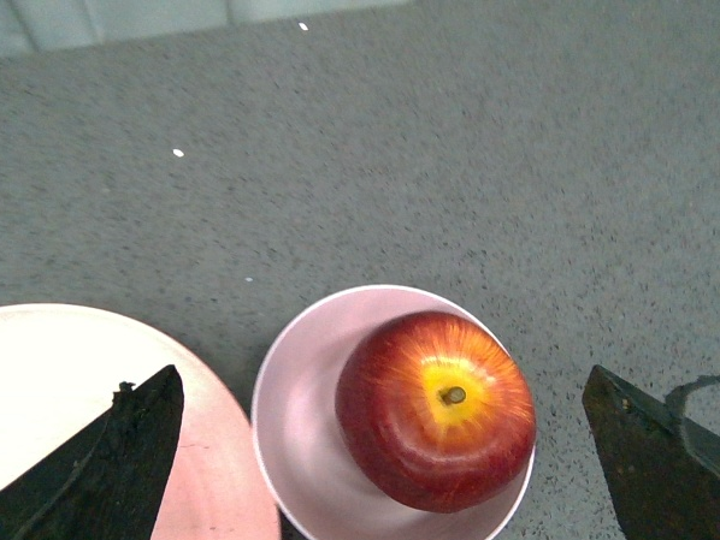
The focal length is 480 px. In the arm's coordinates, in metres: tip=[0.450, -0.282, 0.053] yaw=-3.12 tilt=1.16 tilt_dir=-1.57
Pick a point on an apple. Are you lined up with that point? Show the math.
Apple: at (435, 409)
Where the gripper would land if lowered vertically: (336, 517)
Offset right in the image ≈ 0.033 m
Offset up in the image ≈ 0.026 m
Image right, in the arm's axes = (cos(yaw), sin(yaw)) = (cos(-3.12), sin(-3.12)) = (-1.000, -0.022)
Image up, in the arm's axes = (-sin(yaw), cos(yaw)) = (0.022, -1.000)
Move = offset right × image right + offset up × image up = 0.033 × (-1.000, -0.022) + 0.026 × (0.022, -1.000) = (-0.032, -0.027) m
Target = tip + move = (0.450, -0.282) + (-0.032, -0.027) = (0.418, -0.309) m
Distance to move = √((-0.032)² + (-0.027)²) = 0.042 m
Lined up (within 0.02 m)? 0.042 ≥ 0.02, so no
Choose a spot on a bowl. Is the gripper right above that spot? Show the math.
Bowl: at (317, 484)
Where the gripper would land if lowered vertically: (336, 517)
Offset right in the image ≈ -0.009 m
Offset up in the image ≈ 0.014 m
Image right, in the arm's axes = (cos(yaw), sin(yaw)) = (cos(-3.12), sin(-3.12)) = (-1.000, -0.022)
Image up, in the arm's axes = (-sin(yaw), cos(yaw)) = (0.022, -1.000)
Move = offset right × image right + offset up × image up = -0.009 × (-1.000, -0.022) + 0.014 × (0.022, -1.000) = (0.009, -0.014) m
Target = tip + move = (0.450, -0.282) + (0.009, -0.014) = (0.459, -0.296) m
Distance to move = √(0.009² + (-0.014)²) = 0.017 m
Lined up (within 0.02 m)? 0.017 < 0.02, so yes
